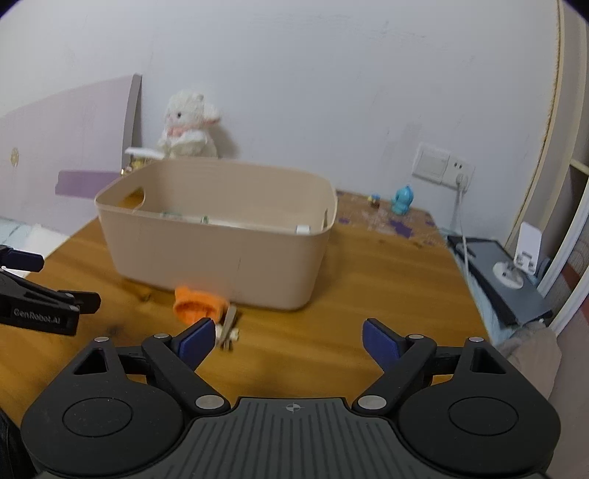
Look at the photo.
measured distance the spot at (416,247) to the spot at (159,148) (centimetres) = 64
which farther the spot at (282,432) or the spot at (416,247) = spot at (416,247)
which farther the spot at (159,148) or the spot at (131,395) = spot at (159,148)
closer to viewer the spot at (346,87) vs the spot at (276,214) = spot at (276,214)
real distance the spot at (444,128) to the spot at (346,87) (centimetres) = 27
the spot at (444,128) camera depth (centimetres) = 57
the spot at (282,432) distance from the spot at (131,395) (centimetres) = 4
